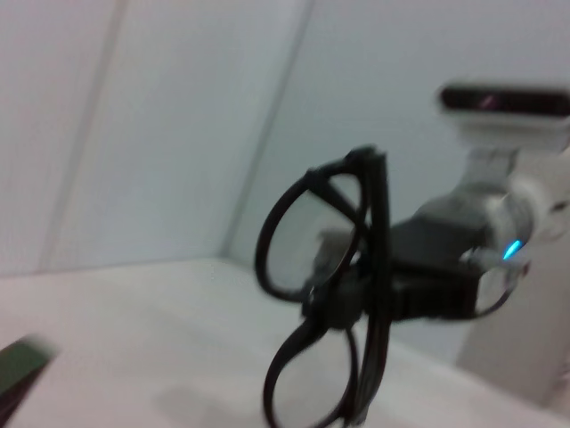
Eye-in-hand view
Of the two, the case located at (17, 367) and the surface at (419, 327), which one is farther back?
the surface at (419, 327)
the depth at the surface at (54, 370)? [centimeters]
approx. 39.9 cm
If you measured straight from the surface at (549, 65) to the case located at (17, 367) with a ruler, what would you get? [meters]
approx. 0.697 m
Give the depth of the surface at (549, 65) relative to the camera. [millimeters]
approx. 698 mm
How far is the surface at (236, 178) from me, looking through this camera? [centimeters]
approx. 85.5 cm
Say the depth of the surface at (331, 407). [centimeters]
approx. 51.7 cm
